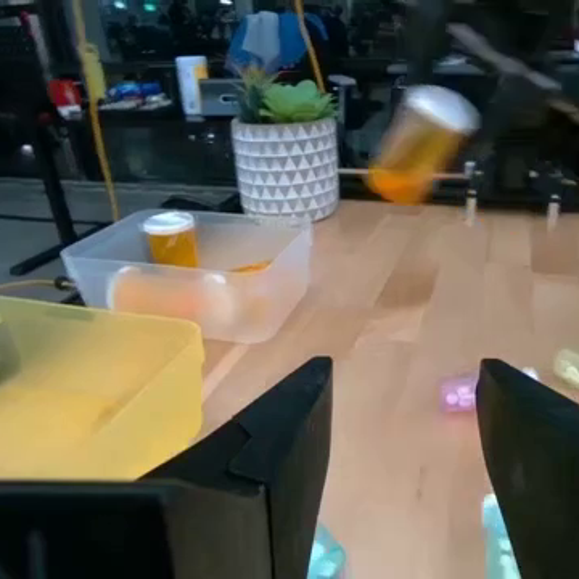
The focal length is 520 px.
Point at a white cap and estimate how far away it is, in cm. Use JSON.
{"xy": [174, 222], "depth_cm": 49.3}
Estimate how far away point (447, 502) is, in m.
0.28
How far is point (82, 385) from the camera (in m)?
0.37
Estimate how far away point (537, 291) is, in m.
0.49
